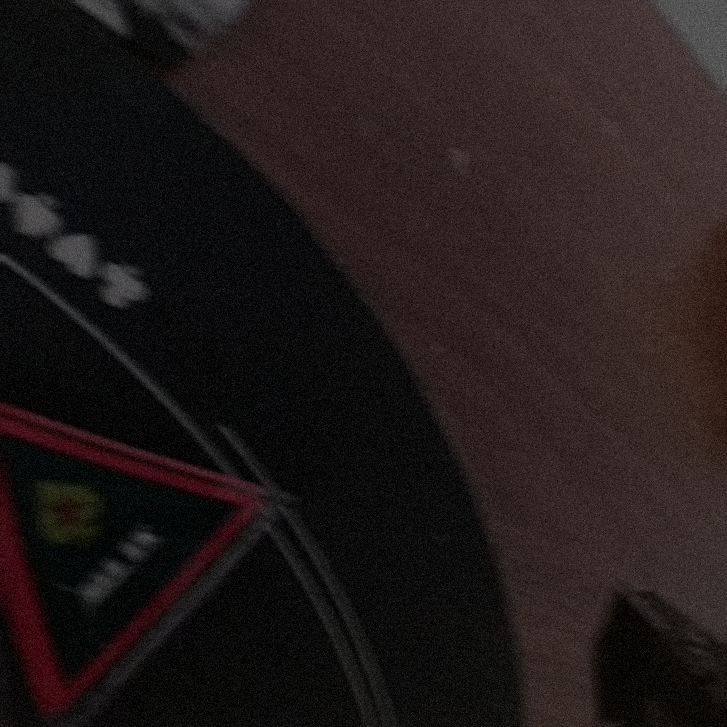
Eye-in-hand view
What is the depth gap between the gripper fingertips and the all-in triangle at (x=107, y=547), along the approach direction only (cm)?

3.1 cm

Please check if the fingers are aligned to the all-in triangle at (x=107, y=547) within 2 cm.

no

